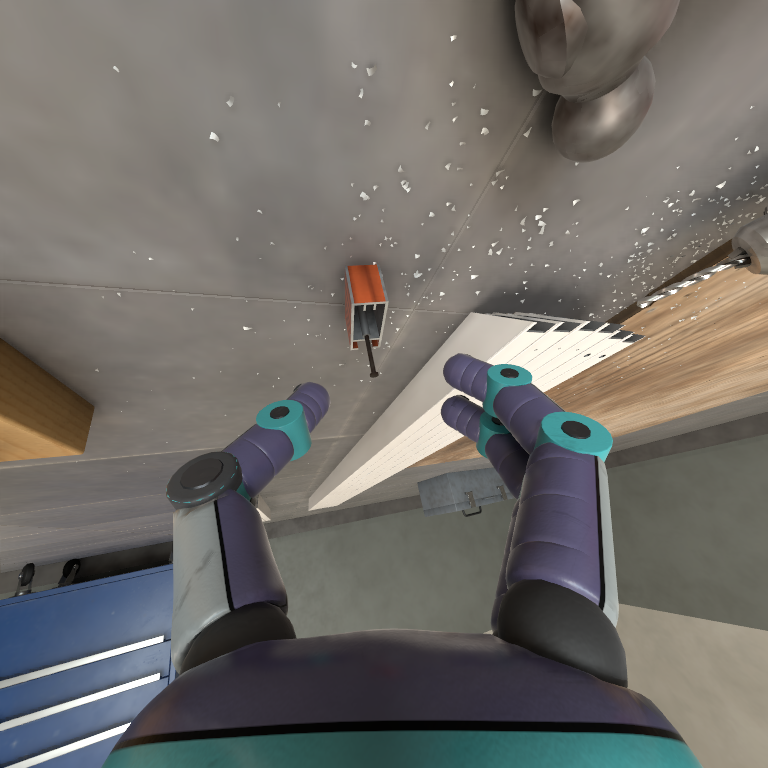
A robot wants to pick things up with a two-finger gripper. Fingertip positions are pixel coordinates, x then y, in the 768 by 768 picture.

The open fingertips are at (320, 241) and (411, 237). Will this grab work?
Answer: No

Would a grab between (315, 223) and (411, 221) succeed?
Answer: No

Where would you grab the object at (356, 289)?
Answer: [[327, 323], [402, 317]]

